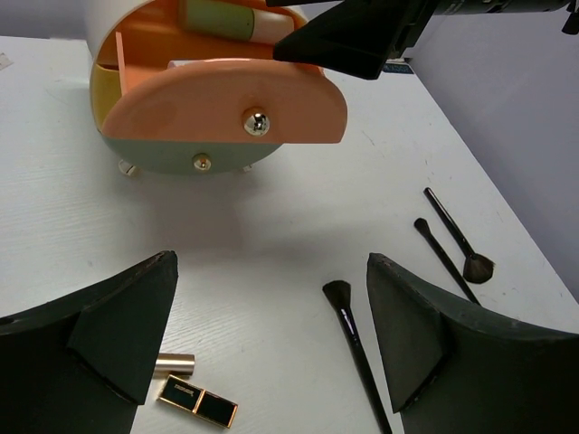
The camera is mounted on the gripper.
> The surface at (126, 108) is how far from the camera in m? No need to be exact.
Close to 0.25 metres.
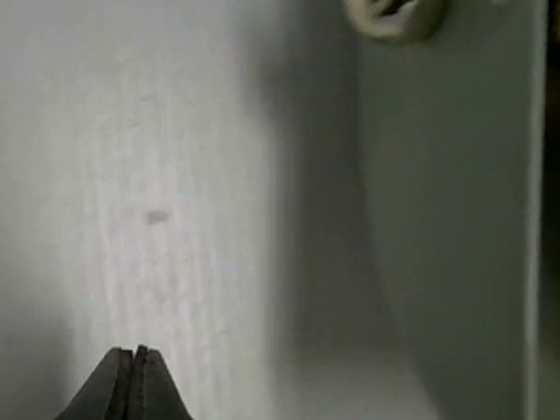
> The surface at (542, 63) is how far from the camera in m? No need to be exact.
Close to 0.14 metres.
